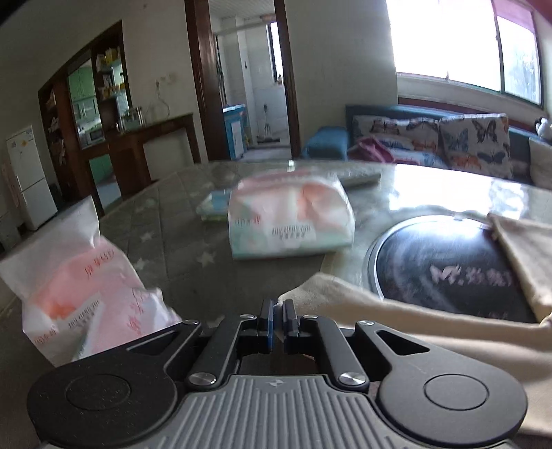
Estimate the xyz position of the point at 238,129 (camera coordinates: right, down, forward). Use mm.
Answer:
(-526, -1517, 3155)

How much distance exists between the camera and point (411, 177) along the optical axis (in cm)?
43.3

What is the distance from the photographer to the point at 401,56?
1870 mm

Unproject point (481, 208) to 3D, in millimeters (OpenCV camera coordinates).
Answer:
(324, -57, 314)

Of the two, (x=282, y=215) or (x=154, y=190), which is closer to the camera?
(x=282, y=215)

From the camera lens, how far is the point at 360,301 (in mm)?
181

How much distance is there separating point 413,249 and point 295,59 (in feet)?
6.40

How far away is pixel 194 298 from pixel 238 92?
429.9 centimetres

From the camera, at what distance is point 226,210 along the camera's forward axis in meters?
0.34

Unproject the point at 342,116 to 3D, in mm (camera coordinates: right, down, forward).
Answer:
(485, -973, 1753)

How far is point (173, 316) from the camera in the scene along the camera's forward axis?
6.71 inches

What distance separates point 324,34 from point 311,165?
1693 mm

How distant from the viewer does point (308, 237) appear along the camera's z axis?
25.3 cm

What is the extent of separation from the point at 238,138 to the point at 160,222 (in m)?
3.16

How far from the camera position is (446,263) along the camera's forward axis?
22.9 cm

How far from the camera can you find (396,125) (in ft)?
4.82

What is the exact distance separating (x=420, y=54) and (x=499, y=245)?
2732 mm

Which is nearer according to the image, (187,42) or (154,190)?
(154,190)

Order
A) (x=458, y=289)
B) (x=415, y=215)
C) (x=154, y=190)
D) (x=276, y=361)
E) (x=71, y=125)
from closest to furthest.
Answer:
1. (x=276, y=361)
2. (x=458, y=289)
3. (x=415, y=215)
4. (x=154, y=190)
5. (x=71, y=125)

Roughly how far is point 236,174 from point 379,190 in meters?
0.29

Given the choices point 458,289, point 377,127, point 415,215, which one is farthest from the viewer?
point 377,127

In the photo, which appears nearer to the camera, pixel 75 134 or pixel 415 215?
pixel 415 215
